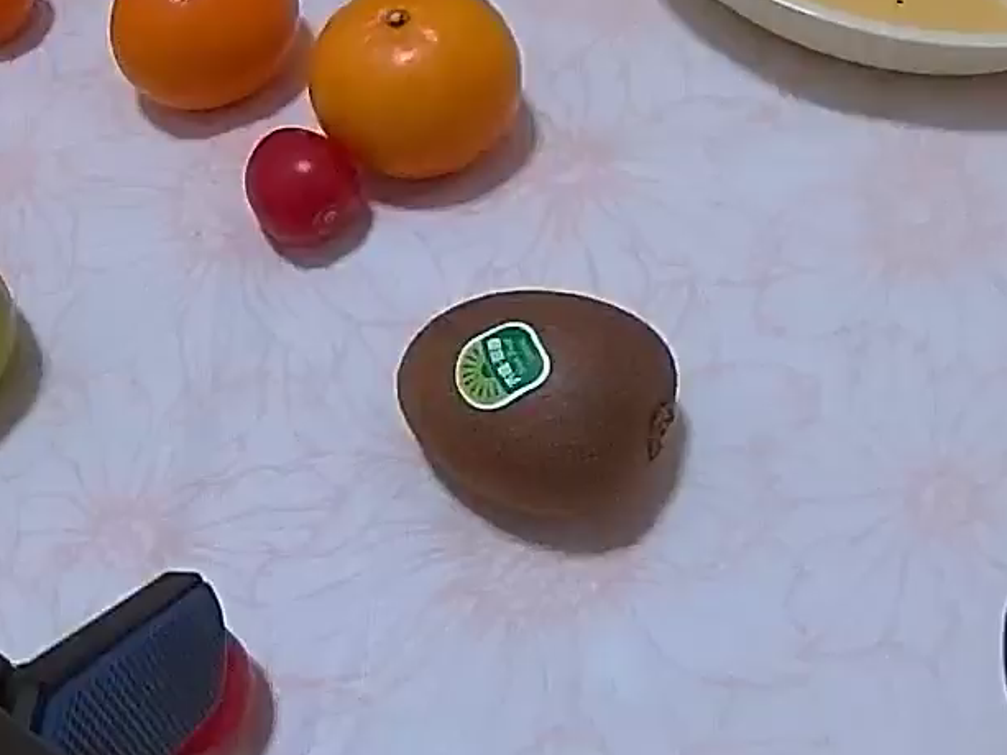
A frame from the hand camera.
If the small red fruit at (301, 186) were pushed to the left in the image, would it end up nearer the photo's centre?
no
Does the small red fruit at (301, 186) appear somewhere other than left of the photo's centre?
no
